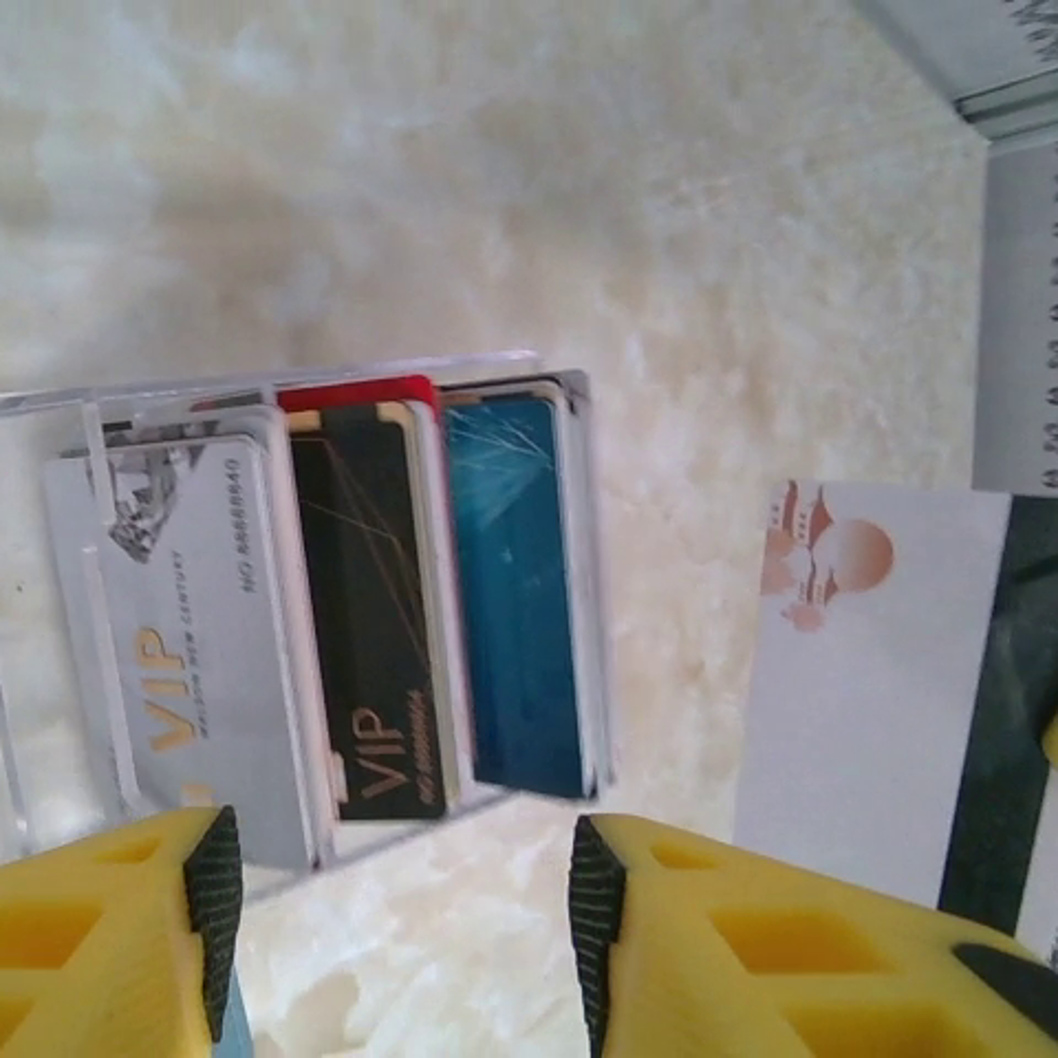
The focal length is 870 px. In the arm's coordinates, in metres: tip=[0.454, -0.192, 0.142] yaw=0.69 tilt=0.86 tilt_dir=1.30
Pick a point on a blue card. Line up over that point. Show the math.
Blue card: pixel (505, 483)
Where the gripper would land: (1, 692)
Error right in the picture ≈ 0.072 m
Error up in the picture ≈ 0.045 m
Picture right, in the arm's axes = (cos(yaw), sin(yaw)) = (cos(0.69), sin(0.69)) = (0.771, 0.637)
Picture up, in the arm's axes = (-sin(yaw), cos(yaw)) = (-0.637, 0.771)
Move = error right * picture right + error up * picture up = 0.072 * (0.771, 0.637) + 0.045 * (-0.637, 0.771) = (0.027, 0.081) m
New position = tip + move = (0.454, -0.192) + (0.027, 0.081) = (0.481, -0.111) m
Length of the move = sqrt(0.027^2 + 0.081^2) = 0.085 m
Lined up before the move (within 0.02 m)? 0.085 >= 0.02, so no
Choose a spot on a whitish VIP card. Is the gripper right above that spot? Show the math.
Whitish VIP card: pixel (181, 560)
Where the gripper would land: (1, 692)
Error right in the picture ≈ 0.021 m
Error up in the picture ≈ 0.029 m
Picture right, in the arm's axes = (cos(yaw), sin(yaw)) = (cos(0.69), sin(0.69)) = (0.771, 0.637)
Picture up, in the arm's axes = (-sin(yaw), cos(yaw)) = (-0.637, 0.771)
Move = error right * picture right + error up * picture up = 0.021 * (0.771, 0.637) + 0.029 * (-0.637, 0.771) = (-0.002, 0.036) m
New position = tip + move = (0.454, -0.192) + (-0.002, 0.036) = (0.452, -0.156) m
Length of the move = sqrt((-0.002)^2 + 0.036^2) = 0.036 m
Lined up (within 0.02 m)? 0.036 >= 0.02, so no
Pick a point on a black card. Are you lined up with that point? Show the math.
Black card: pixel (349, 450)
Where the gripper would land: (1, 692)
Error right in the picture ≈ 0.044 m
Error up in the picture ≈ 0.050 m
Picture right, in the arm's axes = (cos(yaw), sin(yaw)) = (cos(0.69), sin(0.69)) = (0.771, 0.637)
Picture up, in the arm's axes = (-sin(yaw), cos(yaw)) = (-0.637, 0.771)
Move = error right * picture right + error up * picture up = 0.044 * (0.771, 0.637) + 0.050 * (-0.637, 0.771) = (0.002, 0.067) m
New position = tip + move = (0.454, -0.192) + (0.002, 0.067) = (0.456, -0.125) m
Length of the move = sqrt(0.002^2 + 0.067^2) = 0.067 m
Lined up (within 0.02 m)? 0.067 >= 0.02, so no
